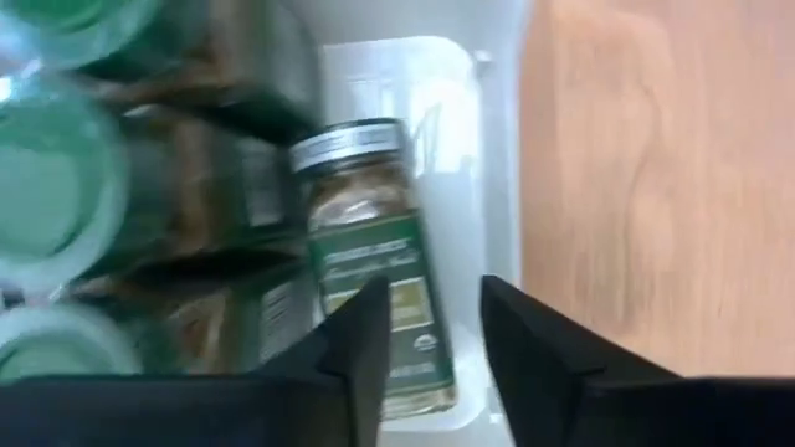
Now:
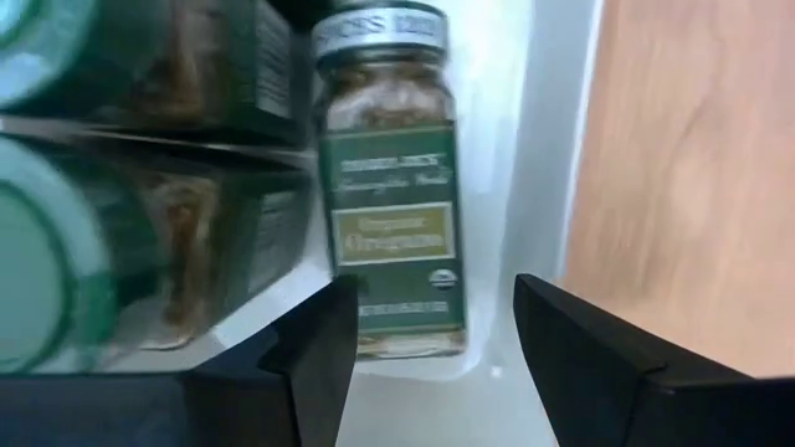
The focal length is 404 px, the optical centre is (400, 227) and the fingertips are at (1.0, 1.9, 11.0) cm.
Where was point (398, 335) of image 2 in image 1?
[394, 397]
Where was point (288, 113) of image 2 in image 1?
[281, 217]
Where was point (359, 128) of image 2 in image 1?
[338, 225]
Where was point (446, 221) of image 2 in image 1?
[421, 294]
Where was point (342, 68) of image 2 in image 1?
[317, 179]
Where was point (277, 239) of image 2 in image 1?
[284, 322]
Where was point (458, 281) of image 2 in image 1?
[440, 343]
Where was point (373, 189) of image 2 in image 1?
[355, 275]
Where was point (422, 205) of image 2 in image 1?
[398, 283]
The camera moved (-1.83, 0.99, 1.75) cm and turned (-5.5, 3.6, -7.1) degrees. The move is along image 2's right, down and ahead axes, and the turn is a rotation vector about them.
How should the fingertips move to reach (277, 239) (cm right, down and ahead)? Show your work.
In image 1: (284, 322)
Lens distortion: small
Without the rotation = (284, 322) rotated by (5.5, -3.6, 7.1) degrees = (250, 267)
Parallax in y = 267 - 239 = 28 px
Pixels from centre = 267 - 227 = 40 px
Depth = (focal length * move down - pixels from centre * move ahead) / parallax = (404 * 0.99 - 40 * 1.75) / 28 = (399.96 - 70) / 28 = 329.96 / 28 = 11.8 cm
Right of the camera = (x - centre x) * depth / focal length = (277 - 400) * 11.8 / 404 = -3.6 cm
Down from the camera = (y - centre y) * depth / focal length = (239 - 227) * 11.8 / 404 = 0.4 cm
From the fingertips = (right, down, depth) - fingertips = (-3.6, 0.4, 11.8) - (1.0, 1.9, 11.0) = (-4.6, -1.5, 0.8) cm
Between the fingers? maybe
